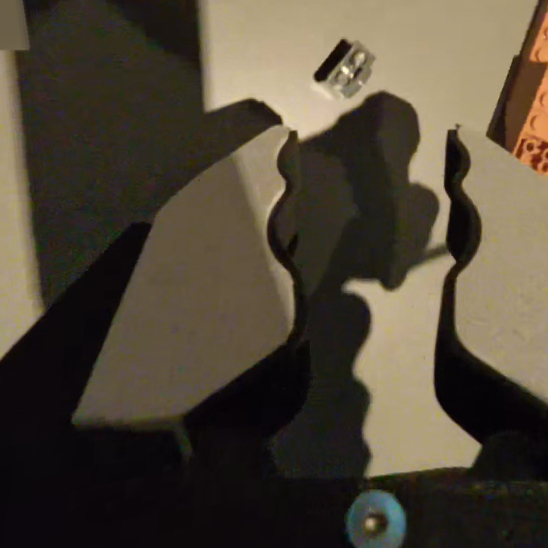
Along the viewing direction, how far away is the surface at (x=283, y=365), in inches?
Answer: Roughly 3.0 in.
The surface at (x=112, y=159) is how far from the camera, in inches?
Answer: Roughly 6.1 in.
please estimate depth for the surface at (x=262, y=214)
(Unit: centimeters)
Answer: Roughly 9.7 cm.
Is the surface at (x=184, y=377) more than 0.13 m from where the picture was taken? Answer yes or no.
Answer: No.
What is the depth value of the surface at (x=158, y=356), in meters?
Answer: Roughly 0.077 m.
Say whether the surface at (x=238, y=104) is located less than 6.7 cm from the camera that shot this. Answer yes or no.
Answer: No.
